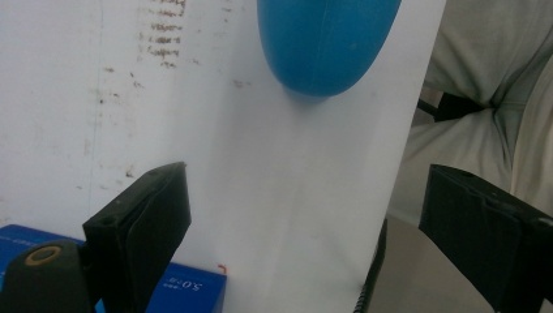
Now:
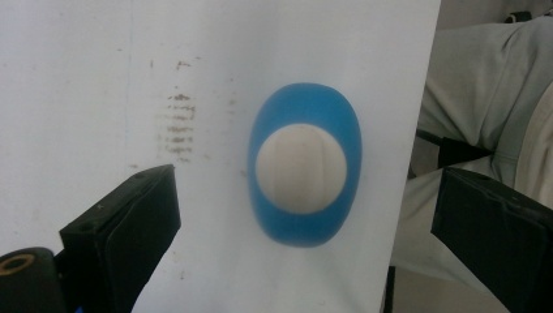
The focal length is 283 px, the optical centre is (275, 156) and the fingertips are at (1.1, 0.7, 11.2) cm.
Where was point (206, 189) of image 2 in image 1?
[193, 100]
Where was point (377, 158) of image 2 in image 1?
[390, 73]
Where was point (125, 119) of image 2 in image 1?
[101, 11]
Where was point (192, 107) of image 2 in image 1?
[182, 1]
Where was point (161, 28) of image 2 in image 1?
out of view
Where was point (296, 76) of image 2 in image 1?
out of view
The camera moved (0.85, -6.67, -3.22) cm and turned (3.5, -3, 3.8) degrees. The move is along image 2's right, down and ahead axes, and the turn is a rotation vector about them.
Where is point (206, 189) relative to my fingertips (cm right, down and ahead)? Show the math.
Match in image 1: (193, 100)
Lens distortion: small
With the camera's turn undone = (193, 100) rotated by (-3.5, 3, -3.8) degrees = (207, 123)
Shift in y = 123 - 189 = -66 px
Pixels from centre = 123 - 156 = -33 px
Depth = (focal length · move down - pixels from centre · move ahead) / shift = (283 · (-6.67) - (-33) · (-3.22)) / (-66) = (-1887.61 - 106.26) / (-66) = -1993.87 / (-66) = 30.2 cm
Right of the camera = (x - centre x) · depth / focal length = (206 - 275) · 30.2 / 283 = -7.4 cm
Down from the camera = (y - centre y) · depth / focal length = (189 - 156) · 30.2 / 283 = 3.5 cm
From the fingertips = (right, down, depth) - fingertips = (-7.4, 3.5, 30.2) - (1.1, 0.7, 11.2) = (-8.5, 2.8, 19.0) cm
Between the fingers? no
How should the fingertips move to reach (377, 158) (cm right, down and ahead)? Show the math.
Match in image 1: (390, 73)
Lens distortion: small
With the camera's turn undone = (390, 73) rotated by (-3.5, 3, -3.8) degrees = (400, 82)
Shift in y = 82 - 158 = -76 px
Pixels from centre = 82 - 156 = -74 px
Depth = (focal length · move down - pixels from centre · move ahead) / shift = (283 · (-6.67) - (-74) · (-3.22)) / (-76) = (-1887.61 - 238.28) / (-76) = -2125.89 / (-76) = 28.0 cm
Right of the camera = (x - centre x) · depth / focal length = (377 - 275) · 28.0 / 283 = 10.1 cm
Down from the camera = (y - centre y) · depth / focal length = (158 - 156) · 28.0 / 283 = 0.2 cm
From the fingertips = (right, down, depth) - fingertips = (10.1, 0.2, 28.0) - (1.1, 0.7, 11.2) = (9.0, -0.5, 16.8) cm
Between the fingers? no
